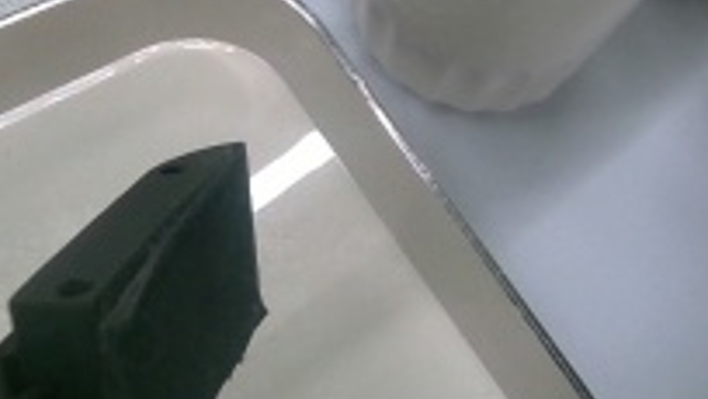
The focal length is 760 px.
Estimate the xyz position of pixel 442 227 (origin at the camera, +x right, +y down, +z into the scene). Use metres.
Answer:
(0.017, 0.005, 0.146)

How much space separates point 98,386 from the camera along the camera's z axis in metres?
0.069

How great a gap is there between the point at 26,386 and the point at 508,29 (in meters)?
0.096

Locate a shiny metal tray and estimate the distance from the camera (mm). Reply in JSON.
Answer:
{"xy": [383, 175], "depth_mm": 154}

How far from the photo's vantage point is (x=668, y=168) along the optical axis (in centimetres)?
17.6

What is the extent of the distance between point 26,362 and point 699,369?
14.2 centimetres

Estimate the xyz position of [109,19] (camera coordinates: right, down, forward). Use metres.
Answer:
(-0.048, -0.036, 0.155)

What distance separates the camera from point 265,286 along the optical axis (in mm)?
155

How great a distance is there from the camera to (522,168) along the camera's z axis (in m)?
0.172

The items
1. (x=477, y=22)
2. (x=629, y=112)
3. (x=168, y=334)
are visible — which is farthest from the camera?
(x=629, y=112)

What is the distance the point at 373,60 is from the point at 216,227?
0.315ft

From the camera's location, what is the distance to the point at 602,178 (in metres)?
0.173

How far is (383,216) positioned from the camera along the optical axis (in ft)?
0.523

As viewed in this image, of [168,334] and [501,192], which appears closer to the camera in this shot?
[168,334]

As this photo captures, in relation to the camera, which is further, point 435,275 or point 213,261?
point 435,275

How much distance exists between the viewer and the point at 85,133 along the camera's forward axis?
6.27 inches

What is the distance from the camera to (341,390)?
0.151 m

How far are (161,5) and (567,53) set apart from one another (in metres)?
0.083
